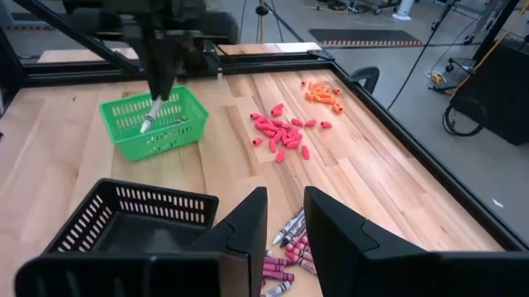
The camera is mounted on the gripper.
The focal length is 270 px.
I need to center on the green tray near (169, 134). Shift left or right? left
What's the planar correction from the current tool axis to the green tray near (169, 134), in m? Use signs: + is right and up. (-0.162, -0.071)
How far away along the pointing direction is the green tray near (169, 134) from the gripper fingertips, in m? 0.314
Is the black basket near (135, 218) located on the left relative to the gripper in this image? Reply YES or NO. YES
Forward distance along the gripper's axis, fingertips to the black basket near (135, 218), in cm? 20.6
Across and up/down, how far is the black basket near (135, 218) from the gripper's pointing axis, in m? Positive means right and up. (-0.183, -0.154)
